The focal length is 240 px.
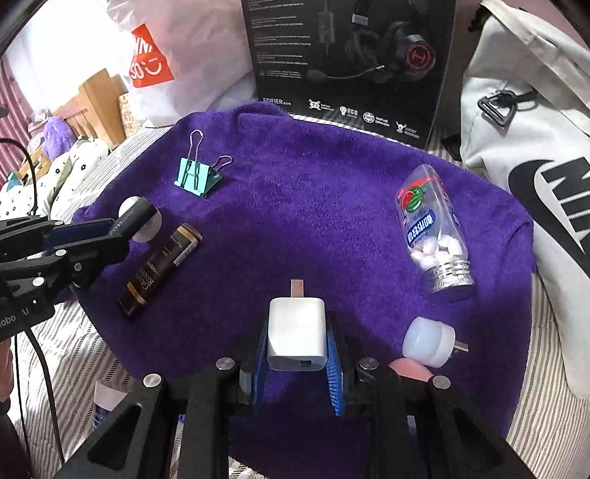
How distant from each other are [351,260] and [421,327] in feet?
0.195

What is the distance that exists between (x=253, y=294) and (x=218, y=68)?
0.257 meters

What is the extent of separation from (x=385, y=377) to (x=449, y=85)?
242 mm

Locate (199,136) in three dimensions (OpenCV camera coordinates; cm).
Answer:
(-9.8, -10.7, 21.9)

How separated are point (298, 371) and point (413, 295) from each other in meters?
0.078

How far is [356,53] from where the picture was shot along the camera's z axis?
16.8 centimetres

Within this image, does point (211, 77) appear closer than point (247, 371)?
No

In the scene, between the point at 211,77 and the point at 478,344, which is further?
the point at 211,77

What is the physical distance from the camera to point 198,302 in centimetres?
13.7

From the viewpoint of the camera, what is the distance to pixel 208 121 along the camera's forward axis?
213 mm

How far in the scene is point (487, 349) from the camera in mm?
95

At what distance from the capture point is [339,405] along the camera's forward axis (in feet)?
0.211

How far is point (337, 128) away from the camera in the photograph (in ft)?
0.566

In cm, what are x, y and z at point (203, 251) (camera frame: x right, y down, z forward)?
(-6.3, 0.8, 15.7)

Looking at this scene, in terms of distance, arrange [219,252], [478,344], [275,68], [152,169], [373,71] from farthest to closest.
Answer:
1. [275,68]
2. [152,169]
3. [373,71]
4. [219,252]
5. [478,344]

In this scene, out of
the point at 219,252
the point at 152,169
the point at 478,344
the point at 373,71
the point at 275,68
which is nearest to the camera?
the point at 478,344

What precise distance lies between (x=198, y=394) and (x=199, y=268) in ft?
0.335

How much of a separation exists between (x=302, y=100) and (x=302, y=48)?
0.064 metres

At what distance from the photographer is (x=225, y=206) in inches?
7.04

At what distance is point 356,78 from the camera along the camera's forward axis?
0.626ft

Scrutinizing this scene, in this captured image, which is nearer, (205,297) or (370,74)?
(205,297)

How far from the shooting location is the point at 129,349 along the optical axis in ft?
0.334

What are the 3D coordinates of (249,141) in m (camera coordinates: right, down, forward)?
(-0.041, -0.091, 0.207)
